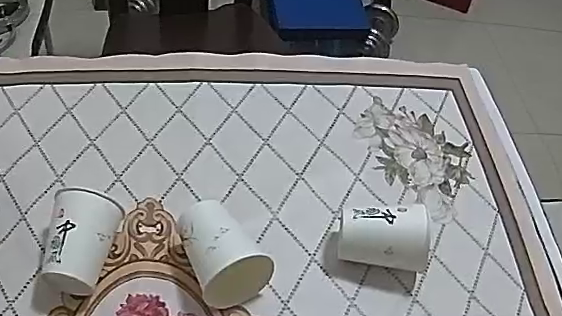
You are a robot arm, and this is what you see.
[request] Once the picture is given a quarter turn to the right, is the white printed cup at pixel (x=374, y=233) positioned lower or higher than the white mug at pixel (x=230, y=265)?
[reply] Lower.
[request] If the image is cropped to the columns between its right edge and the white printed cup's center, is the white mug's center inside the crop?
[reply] No.
